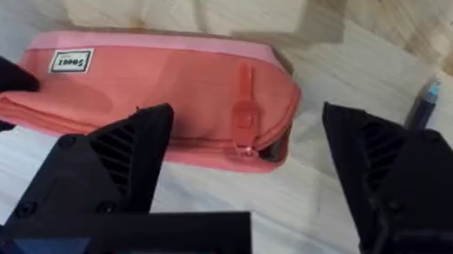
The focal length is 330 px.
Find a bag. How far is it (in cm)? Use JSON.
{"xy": [109, 74], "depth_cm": 24.0}
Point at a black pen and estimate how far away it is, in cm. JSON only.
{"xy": [424, 104], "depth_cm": 26.2}
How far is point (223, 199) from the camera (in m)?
0.356
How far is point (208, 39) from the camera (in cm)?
25.8
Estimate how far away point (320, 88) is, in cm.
27.8
